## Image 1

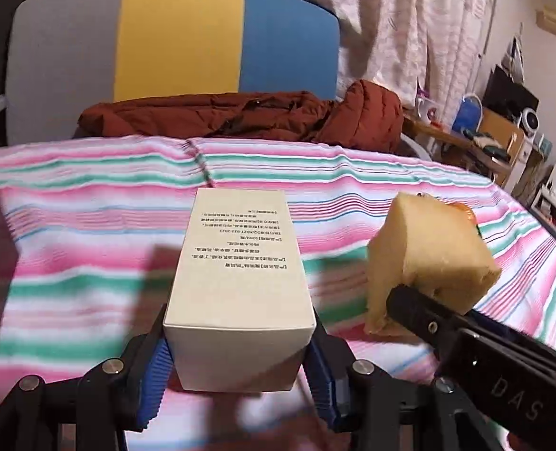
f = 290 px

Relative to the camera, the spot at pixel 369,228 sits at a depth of 272 mm.
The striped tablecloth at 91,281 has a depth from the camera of 149 mm.
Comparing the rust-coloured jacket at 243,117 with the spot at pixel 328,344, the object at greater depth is the rust-coloured jacket at 243,117.
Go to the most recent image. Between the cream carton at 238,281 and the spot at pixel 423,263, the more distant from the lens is the spot at pixel 423,263.
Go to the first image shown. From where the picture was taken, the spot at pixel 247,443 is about 104 mm away.
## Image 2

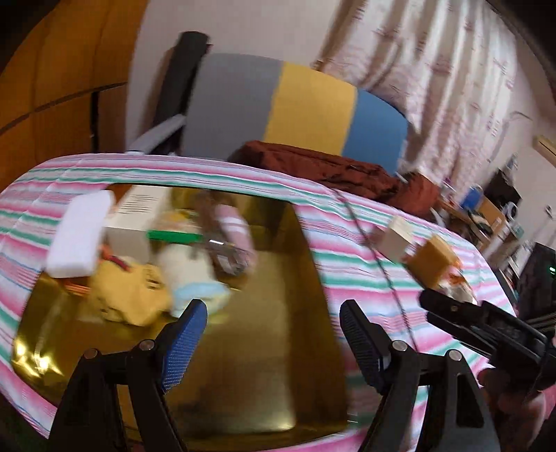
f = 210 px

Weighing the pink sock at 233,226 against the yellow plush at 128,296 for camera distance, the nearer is the yellow plush.
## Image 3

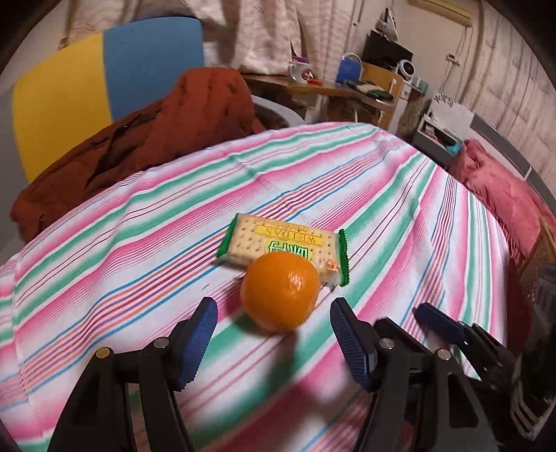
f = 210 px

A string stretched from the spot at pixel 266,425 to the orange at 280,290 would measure 89 mm.
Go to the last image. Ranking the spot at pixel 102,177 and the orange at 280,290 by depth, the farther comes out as the spot at pixel 102,177.
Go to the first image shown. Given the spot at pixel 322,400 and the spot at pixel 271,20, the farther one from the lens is the spot at pixel 271,20.
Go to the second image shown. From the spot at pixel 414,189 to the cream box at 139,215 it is 719 mm.
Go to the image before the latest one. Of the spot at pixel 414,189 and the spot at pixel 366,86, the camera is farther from the spot at pixel 366,86.
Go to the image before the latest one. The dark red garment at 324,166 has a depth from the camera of 861 mm.
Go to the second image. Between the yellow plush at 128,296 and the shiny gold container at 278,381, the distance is 145 mm.
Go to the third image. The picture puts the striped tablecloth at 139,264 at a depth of 155 mm.
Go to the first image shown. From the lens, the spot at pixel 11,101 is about 523 mm away.
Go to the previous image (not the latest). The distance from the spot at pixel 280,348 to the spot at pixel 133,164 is 433 mm.
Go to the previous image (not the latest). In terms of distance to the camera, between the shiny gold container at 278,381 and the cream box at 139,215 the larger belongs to the cream box.
